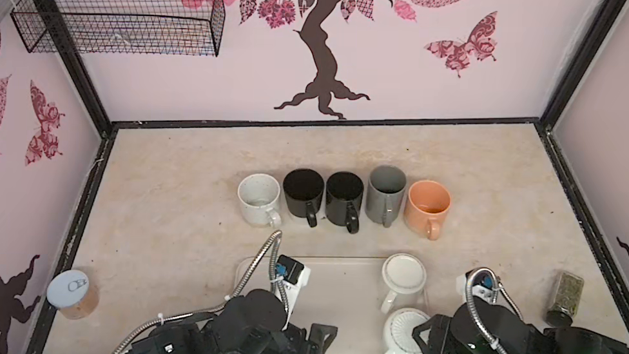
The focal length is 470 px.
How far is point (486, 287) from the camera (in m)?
0.672
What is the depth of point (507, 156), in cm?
117.9
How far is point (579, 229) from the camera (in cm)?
103.7
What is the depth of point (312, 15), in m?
1.053
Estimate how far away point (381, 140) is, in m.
1.205
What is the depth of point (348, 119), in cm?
126.9
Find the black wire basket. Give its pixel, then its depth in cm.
(116, 4), 97.4 cm
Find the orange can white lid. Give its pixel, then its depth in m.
(71, 293), 0.878 m
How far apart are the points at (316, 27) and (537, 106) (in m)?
0.655
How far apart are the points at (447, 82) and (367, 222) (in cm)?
44.1
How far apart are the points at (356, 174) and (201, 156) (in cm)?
41.5
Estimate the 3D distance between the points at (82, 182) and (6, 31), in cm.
43.2
